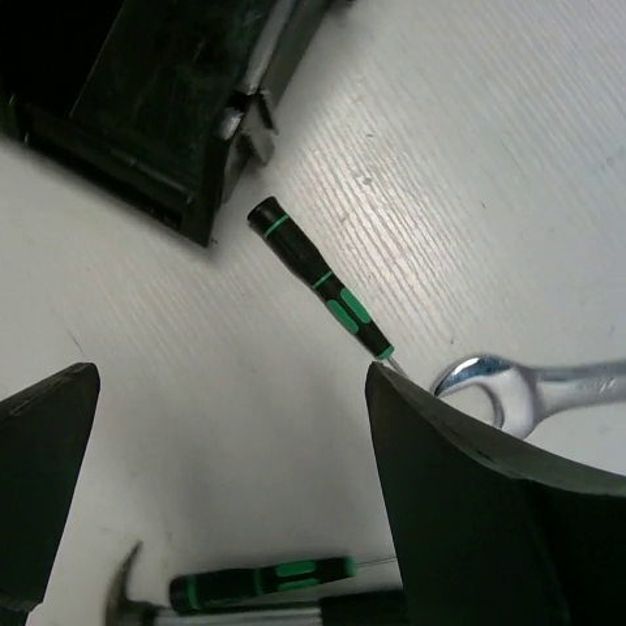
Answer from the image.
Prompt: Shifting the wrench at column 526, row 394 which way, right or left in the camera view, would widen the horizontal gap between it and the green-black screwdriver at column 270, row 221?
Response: Right

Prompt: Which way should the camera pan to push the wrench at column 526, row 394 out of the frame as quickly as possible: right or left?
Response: Left

